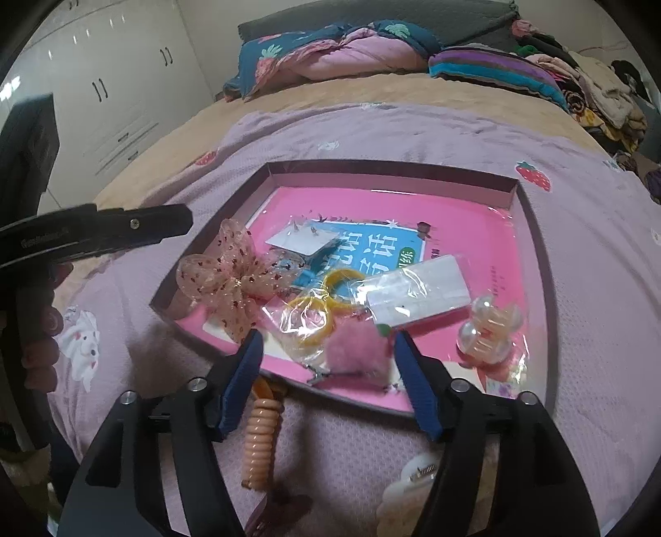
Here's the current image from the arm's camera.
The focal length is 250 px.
Q1. Estimate the distance that separates the sheer pink bow at (231, 281) and the shallow box at (532, 248). Use cm.
A1. 25.1 cm

Q2. Distance of the sheer pink bow at (231, 281) from the lens? Use cm.
A2. 19.2 cm

Q3. How far away does the fluffy pink clip at (355, 351) sit from the point where this was shot? Use cm.
A3. 13.5 cm

